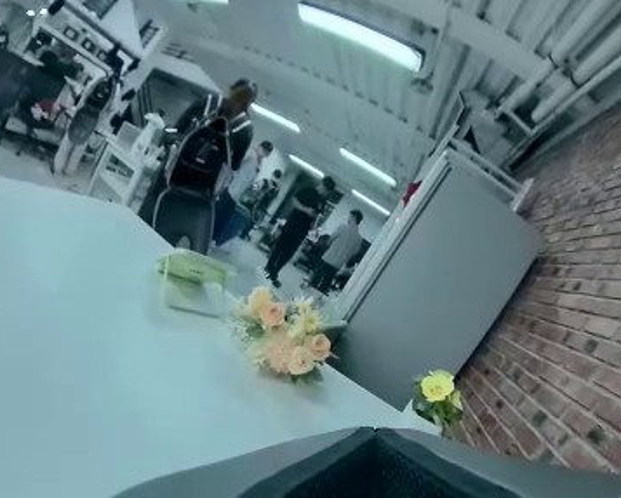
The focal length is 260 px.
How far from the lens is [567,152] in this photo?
113.6cm

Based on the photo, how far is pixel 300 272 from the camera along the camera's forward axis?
12.680ft

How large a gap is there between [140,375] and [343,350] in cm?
80.2

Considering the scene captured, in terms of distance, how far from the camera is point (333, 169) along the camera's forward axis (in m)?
4.401

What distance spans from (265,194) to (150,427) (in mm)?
4323

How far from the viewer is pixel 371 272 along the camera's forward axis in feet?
3.146

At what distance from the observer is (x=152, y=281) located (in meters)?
0.502

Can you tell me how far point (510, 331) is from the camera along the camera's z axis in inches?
30.88

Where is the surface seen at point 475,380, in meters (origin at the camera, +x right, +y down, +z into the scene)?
(0.631, 0.501, 0.801)

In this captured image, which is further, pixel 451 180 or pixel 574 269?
pixel 451 180

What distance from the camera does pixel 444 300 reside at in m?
0.886

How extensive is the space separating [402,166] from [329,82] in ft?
5.462

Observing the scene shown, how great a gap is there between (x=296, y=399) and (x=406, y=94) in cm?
341.0

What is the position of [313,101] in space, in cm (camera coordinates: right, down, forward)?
(-1.6, -241.1, 422.3)

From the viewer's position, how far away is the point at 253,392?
356 mm

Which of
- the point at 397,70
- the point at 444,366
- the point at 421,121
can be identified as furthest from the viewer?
the point at 421,121

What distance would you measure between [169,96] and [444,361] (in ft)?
20.552

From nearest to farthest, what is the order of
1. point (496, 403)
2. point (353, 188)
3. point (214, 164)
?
point (496, 403) < point (214, 164) < point (353, 188)

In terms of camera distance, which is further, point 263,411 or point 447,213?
point 447,213

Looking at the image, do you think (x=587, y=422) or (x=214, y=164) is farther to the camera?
(x=214, y=164)

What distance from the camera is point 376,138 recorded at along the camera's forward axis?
406.5 cm

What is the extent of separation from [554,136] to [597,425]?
87.18 inches

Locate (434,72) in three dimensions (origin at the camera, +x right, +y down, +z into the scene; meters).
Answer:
(1.061, -1.730, 2.159)
